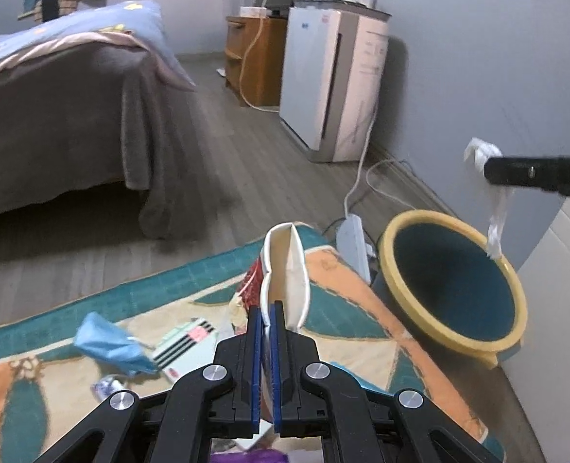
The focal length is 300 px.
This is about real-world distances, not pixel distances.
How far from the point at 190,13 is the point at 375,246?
2.838 m

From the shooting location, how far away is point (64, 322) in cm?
25.5

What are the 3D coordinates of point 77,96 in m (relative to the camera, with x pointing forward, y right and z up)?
(0.467, -0.425, 0.286)

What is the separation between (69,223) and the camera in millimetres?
684

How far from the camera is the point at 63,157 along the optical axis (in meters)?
0.518

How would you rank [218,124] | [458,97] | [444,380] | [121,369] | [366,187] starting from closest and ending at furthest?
[121,369] → [444,380] → [458,97] → [366,187] → [218,124]

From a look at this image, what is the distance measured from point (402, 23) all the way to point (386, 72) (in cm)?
21.1

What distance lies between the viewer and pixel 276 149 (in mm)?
1112

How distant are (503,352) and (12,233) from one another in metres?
1.139

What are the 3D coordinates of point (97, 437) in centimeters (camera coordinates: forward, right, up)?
(4.2, -3.8, -4.3)

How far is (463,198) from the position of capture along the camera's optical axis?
769 mm

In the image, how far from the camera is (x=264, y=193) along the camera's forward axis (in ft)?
2.909

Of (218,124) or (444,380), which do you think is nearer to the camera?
(444,380)

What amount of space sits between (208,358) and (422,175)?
2.974 ft

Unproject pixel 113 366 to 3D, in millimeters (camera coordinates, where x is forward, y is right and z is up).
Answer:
(243, -172, -136)

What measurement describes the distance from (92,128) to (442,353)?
0.729 meters

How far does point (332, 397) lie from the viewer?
0.062 meters

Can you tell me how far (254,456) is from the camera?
0.618 feet

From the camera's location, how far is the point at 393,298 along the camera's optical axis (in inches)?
12.70

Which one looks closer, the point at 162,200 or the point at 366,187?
the point at 162,200

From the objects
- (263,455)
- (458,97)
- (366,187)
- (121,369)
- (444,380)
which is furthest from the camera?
(366,187)

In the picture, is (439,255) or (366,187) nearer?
(439,255)

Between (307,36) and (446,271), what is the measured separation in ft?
2.876
